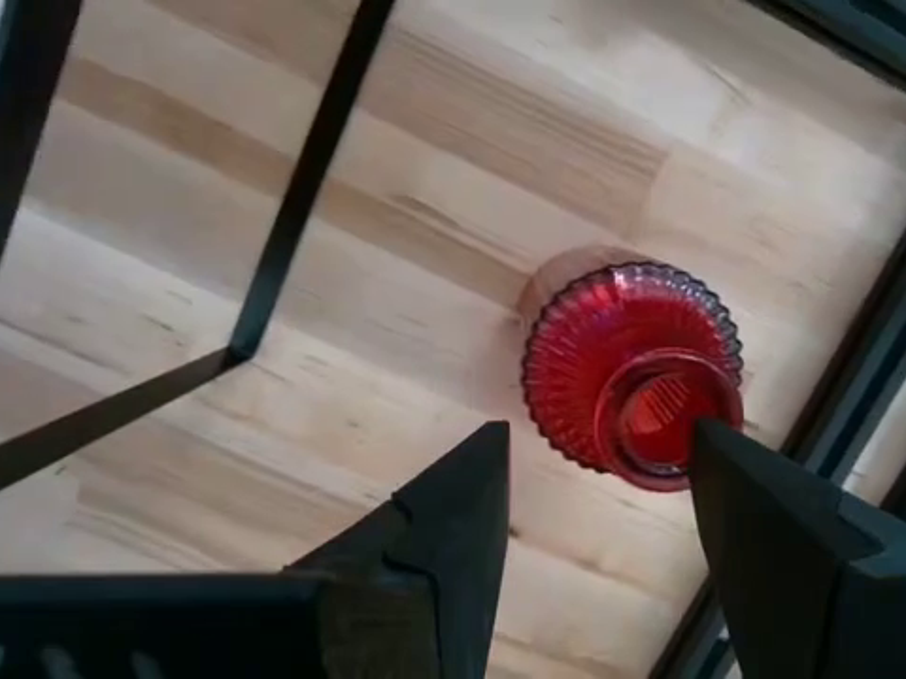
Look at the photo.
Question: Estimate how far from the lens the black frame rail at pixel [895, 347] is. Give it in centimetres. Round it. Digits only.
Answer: 24

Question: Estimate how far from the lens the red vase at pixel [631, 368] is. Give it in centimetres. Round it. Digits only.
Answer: 12

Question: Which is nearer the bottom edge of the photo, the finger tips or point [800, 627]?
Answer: Point [800, 627].

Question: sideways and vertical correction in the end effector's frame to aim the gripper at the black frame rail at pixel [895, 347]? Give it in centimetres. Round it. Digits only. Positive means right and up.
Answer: [13, -3]

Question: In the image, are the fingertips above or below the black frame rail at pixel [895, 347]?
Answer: Below.

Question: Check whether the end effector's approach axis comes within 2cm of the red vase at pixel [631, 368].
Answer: Yes.

